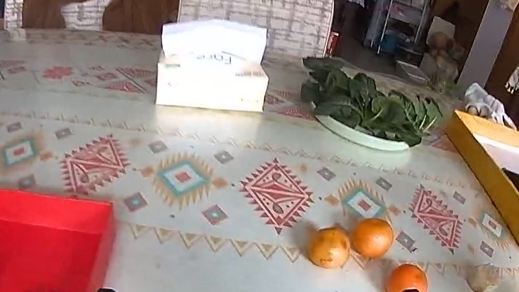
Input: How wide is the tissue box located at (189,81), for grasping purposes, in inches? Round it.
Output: 2 inches.
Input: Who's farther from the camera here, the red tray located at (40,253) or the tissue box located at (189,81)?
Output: The tissue box.
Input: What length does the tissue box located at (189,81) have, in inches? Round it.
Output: 5 inches.
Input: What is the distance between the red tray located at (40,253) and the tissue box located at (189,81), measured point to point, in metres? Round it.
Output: 0.27 metres.
